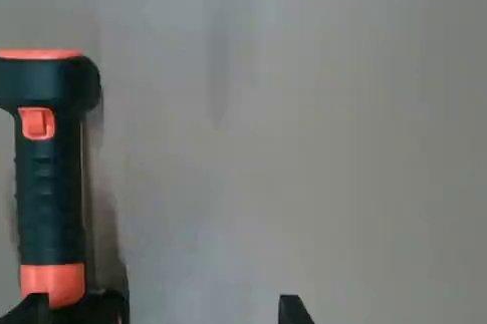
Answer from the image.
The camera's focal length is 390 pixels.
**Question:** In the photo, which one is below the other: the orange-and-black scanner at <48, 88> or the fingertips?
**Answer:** the fingertips

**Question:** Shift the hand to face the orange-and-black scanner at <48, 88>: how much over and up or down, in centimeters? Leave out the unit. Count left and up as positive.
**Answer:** (5.3, 8.5)

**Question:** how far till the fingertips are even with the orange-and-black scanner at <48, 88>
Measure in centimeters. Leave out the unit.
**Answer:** 2.3

